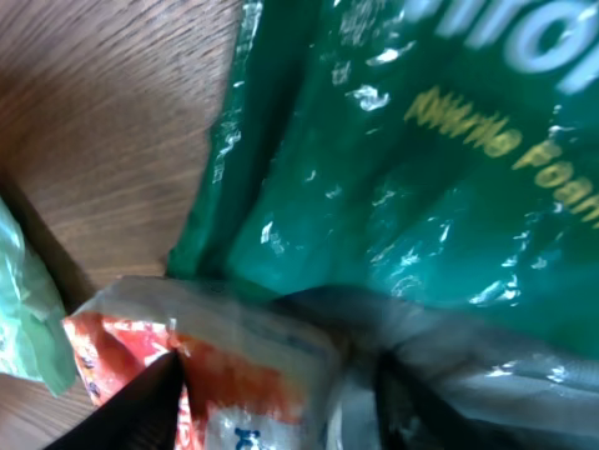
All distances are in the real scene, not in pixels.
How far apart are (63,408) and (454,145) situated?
0.332 meters

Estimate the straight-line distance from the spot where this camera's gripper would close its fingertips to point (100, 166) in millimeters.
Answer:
79

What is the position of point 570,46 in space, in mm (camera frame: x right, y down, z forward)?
(33, -22, 51)

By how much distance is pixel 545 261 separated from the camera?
0.063 m

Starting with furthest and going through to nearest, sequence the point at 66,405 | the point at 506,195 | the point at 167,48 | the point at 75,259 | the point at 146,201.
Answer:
the point at 66,405 → the point at 75,259 → the point at 146,201 → the point at 167,48 → the point at 506,195

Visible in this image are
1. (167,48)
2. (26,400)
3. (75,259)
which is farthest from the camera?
(26,400)

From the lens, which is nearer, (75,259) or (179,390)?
(179,390)

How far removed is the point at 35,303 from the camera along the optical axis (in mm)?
155

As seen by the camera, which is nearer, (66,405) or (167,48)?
(167,48)

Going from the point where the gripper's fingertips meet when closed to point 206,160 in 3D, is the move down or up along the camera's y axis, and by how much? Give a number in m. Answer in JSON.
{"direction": "up", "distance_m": 0.050}

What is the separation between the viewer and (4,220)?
147 mm

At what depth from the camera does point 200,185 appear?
0.099 m

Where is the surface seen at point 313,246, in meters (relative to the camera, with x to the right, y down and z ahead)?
(0.003, 0.004, 0.080)

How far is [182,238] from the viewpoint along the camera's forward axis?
0.102 m

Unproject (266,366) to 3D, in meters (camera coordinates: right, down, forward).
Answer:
(-0.006, 0.027, 0.078)

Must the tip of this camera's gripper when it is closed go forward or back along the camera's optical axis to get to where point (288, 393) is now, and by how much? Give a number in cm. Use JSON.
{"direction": "back", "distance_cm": 1.9}

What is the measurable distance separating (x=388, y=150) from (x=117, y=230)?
0.099 metres

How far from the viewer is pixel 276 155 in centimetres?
7.6

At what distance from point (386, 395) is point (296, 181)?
0.048 metres

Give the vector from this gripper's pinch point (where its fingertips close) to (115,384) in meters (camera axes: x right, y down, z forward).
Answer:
(-0.041, 0.005, 0.003)

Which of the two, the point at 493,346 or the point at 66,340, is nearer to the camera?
the point at 493,346

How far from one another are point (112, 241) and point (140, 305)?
55 mm

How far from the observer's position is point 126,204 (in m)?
0.120

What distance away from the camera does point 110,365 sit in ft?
0.315

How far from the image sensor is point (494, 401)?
80mm
